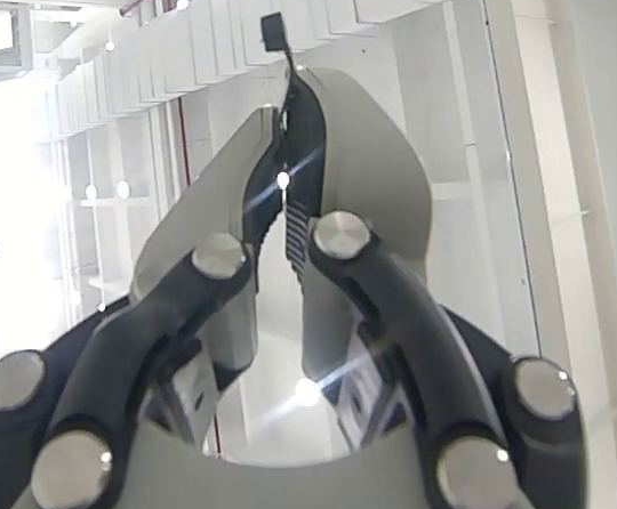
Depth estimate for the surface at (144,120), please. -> 5.841 m
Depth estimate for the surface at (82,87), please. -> 6.108 m
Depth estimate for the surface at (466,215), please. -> 3.913 m
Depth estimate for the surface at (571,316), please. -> 3.426 m
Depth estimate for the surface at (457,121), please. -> 3.790 m
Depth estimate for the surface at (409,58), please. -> 3.860 m
